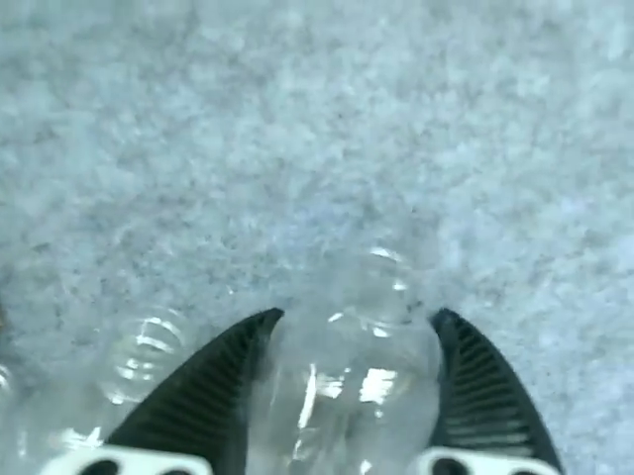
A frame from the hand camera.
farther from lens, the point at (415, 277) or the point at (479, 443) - the point at (415, 277)
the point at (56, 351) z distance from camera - 0.125 m
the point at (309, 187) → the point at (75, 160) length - 0.054 m
